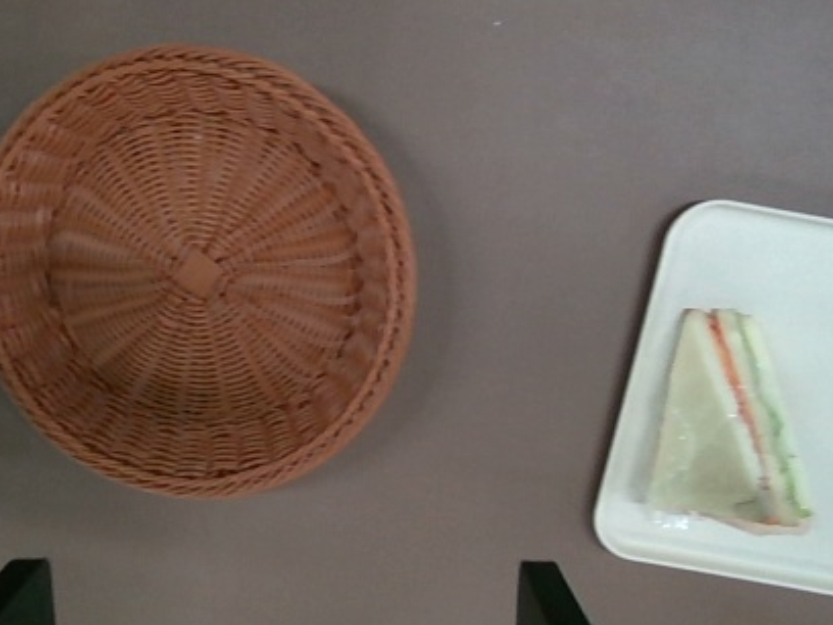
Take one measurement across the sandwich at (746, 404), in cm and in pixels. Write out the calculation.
Physical size: about 13.8 cm
Edge pixels: (726, 522), (760, 331)
Apparent size = sqrt((760 - 726)^2 + (522 - 331)^2) = 194 px
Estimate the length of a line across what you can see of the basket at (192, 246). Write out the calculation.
Physical size: about 28.8 cm
Edge pixels: (190, 47), (190, 495)
Apparent size = 495 - 47 = 448 px
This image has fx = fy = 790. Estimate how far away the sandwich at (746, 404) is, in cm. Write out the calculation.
Depth = focal length * physical size / apparent size = 790 * 13.8 / 194 = 56.2 cm
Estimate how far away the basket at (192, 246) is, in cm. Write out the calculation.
Depth = focal length * physical size / apparent size = 790 * 28.8 / 448 = 50.8 cm
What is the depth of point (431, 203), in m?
0.54
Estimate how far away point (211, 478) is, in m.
0.54
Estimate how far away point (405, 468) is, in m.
0.58
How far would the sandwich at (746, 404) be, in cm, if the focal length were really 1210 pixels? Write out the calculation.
Depth = focal length * physical size / apparent size = 1210 * 13.8 / 194 = 86.1 cm
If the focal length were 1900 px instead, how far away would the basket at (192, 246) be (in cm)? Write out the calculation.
Depth = focal length * physical size / apparent size = 1900 * 28.8 / 448 = 122.1 cm
